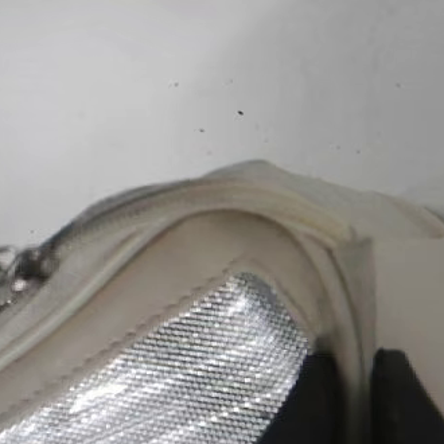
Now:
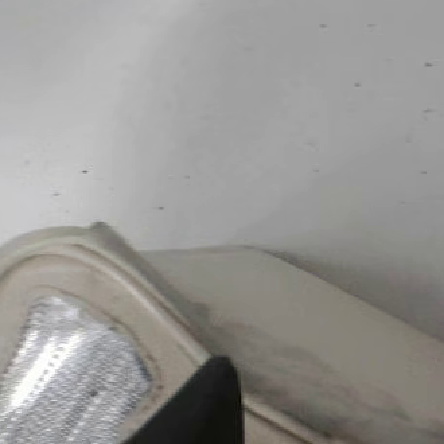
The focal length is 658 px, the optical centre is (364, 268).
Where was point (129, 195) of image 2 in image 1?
[251, 152]
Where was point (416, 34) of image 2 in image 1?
out of view
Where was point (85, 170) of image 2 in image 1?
[205, 109]
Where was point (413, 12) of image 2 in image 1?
out of view
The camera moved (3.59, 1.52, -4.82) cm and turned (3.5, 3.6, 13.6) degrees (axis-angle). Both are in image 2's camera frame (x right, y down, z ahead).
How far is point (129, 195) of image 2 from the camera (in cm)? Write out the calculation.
In image 1: (251, 152)
Lens distortion: small
With the camera's turn undone = (251, 152) rotated by (-3.5, -3.6, -13.6) degrees = (190, 226)
Disparity in x = 190 - 129 = 61 px
Pixels from centre = 190 - 364 = -174 px
Depth = (focal length * move right - pixels from centre * move ahead) / disparity = (658 * 3.59 - (-174) * (-4.82)) / 61 = (2362.22 - 838.68) / 61 = 1523.54 / 61 = 25.0 cm
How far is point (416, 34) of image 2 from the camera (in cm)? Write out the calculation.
In image 1: out of view, so can't triangulate
Depth: about 23.1 cm
